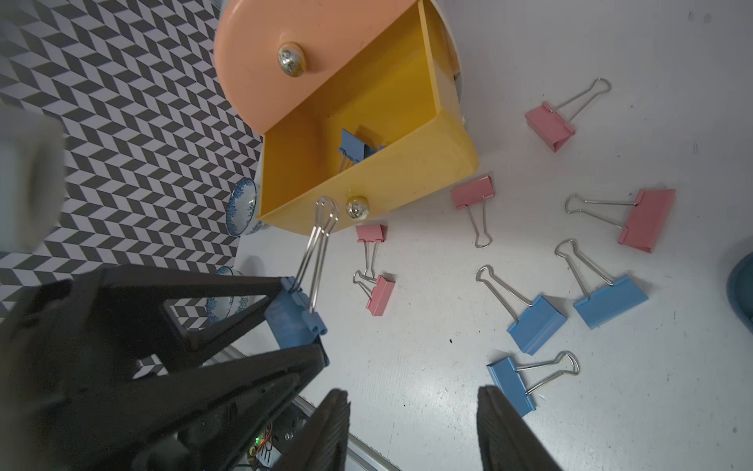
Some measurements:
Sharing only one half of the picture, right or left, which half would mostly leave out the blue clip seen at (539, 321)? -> left
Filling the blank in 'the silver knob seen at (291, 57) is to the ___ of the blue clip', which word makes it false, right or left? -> right
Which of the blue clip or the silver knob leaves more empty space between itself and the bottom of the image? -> the silver knob
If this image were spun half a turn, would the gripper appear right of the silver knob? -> no
